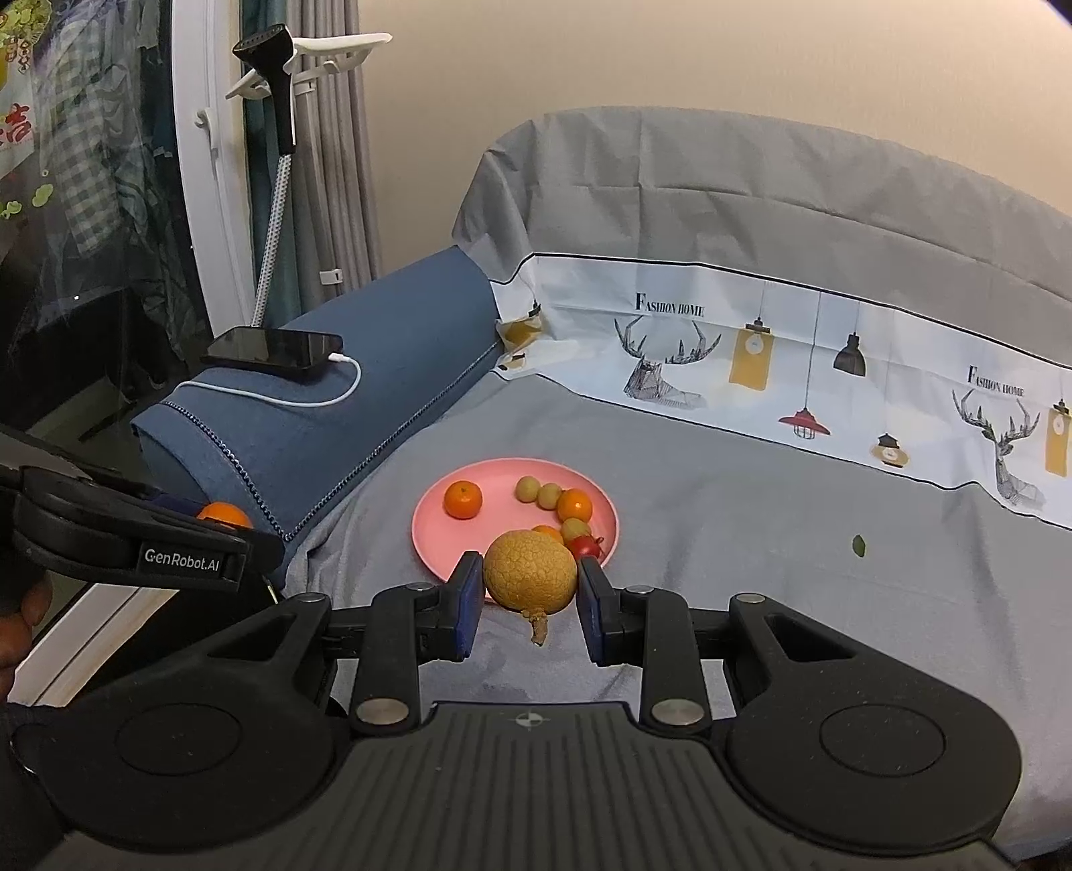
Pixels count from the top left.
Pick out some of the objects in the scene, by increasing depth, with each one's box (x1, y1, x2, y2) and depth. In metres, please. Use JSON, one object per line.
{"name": "red fruit", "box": [567, 535, 603, 560], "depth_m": 0.454}
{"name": "black smartphone", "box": [202, 326, 343, 381], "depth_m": 0.467}
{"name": "pink plate", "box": [411, 458, 618, 581], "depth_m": 0.485}
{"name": "orange fruit", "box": [556, 488, 593, 523], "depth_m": 0.498}
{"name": "orange fruit", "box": [443, 480, 482, 519], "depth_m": 0.503}
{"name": "blue cushion", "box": [134, 248, 500, 561], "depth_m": 0.635}
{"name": "white plastic hanger", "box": [226, 33, 393, 100], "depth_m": 0.654}
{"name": "gray curtain", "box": [286, 0, 380, 310], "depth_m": 1.028}

